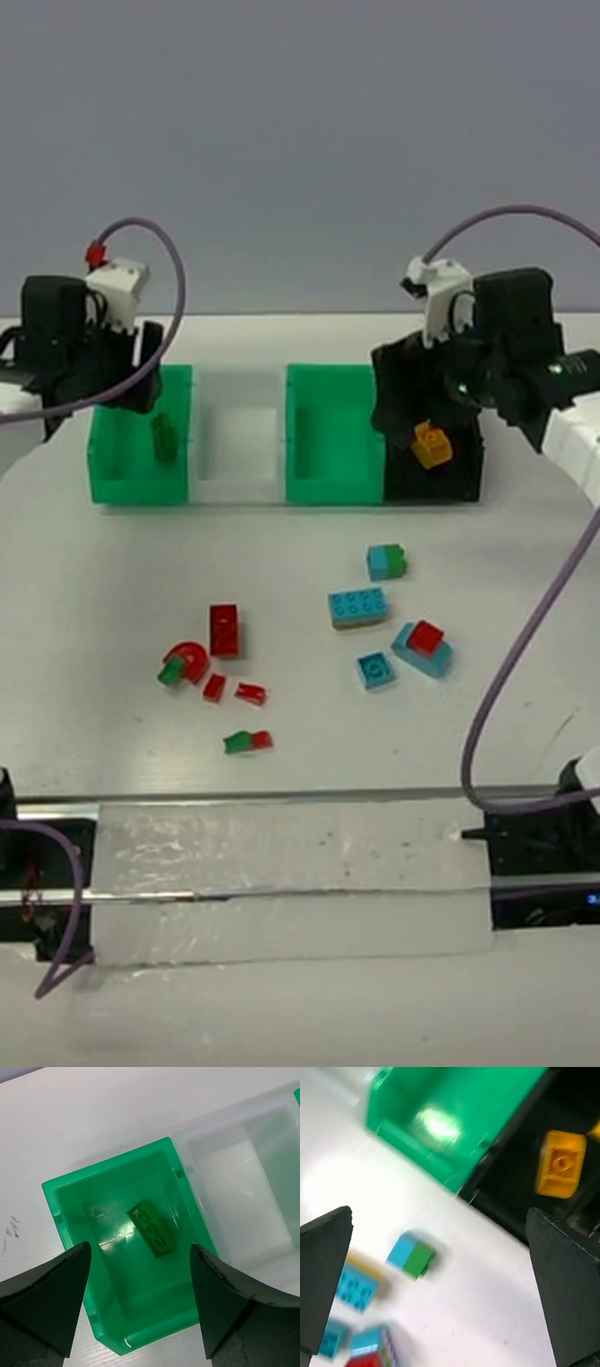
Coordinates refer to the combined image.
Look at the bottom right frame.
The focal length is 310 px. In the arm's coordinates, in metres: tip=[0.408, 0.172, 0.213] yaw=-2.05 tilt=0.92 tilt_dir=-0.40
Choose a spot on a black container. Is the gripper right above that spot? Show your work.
Black container: pixel (585, 1074)
Spot straight below the gripper: (463, 1200)
Error right in the picture: about 0.117 m
Error up in the picture: about 0.119 m
Picture right, in the arm's axes = (cos(yaw), sin(yaw)) = (cos(-2.05), sin(-2.05)) = (-0.461, -0.887)
Picture up, in the arm's axes = (-sin(yaw), cos(yaw)) = (0.887, -0.461)
Move = error right * picture right + error up * picture up = 0.117 * (-0.461, -0.887) + 0.119 * (0.887, -0.461) = (0.052, -0.159) m
Goal = tip + move = (0.408, 0.172) + (0.052, -0.159) = (0.460, 0.013) m
Length of the move = sqrt(0.052^2 + (-0.159)^2) = 0.167 m
Lined up (within 0.02 m)? 0.167 >= 0.02, so no
